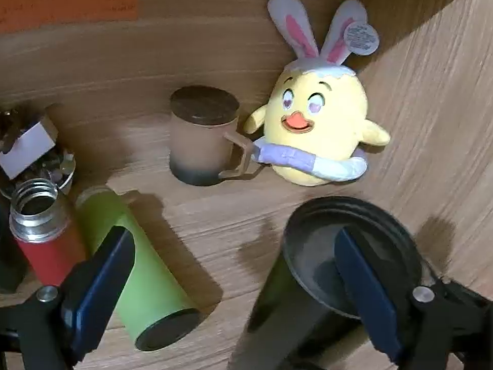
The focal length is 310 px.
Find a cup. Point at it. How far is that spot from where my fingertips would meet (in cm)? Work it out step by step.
Where the fingertips would meet: pixel (233, 232), depth ≈ 13.1 cm
Cup: pixel (204, 134), depth ≈ 38.2 cm
Forward = object depth − fingertip depth = 38.2 − 13.1 = 25.1 cm
Right of the fingertips ≈ -3.6 cm
Down from the fingertips ≈ -5.6 cm
Distance = √(forward² + right² + down²) = √(25.1² + (-3.6)² + (-5.6)²) = 26.0 cm
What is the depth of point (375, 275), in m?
0.079
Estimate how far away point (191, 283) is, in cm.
31.4
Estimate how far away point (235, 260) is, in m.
0.348
